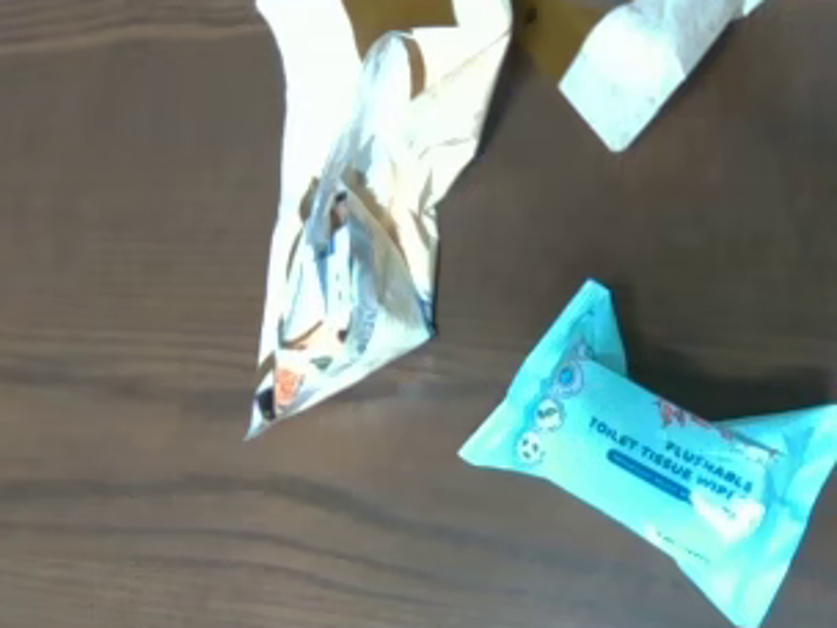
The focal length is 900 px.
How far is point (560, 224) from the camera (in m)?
0.39
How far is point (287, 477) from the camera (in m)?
0.41
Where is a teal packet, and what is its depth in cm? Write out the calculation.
Pixel: (706, 483)
Edge pixels: (530, 357), (805, 524)
Size in pixels = sqrt((805 - 530)^2 + (524 - 357)^2) = 322 px
True size ≈ 11.6 cm
Depth = focal length * true size / size in pixels = 900 * 11.6 / 322 = 32.4 cm
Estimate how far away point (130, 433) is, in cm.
43.7
